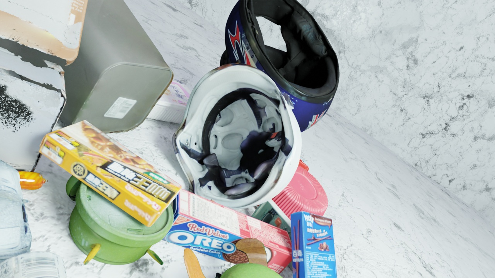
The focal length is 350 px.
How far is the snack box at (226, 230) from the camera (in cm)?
53.1
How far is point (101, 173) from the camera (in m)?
0.41
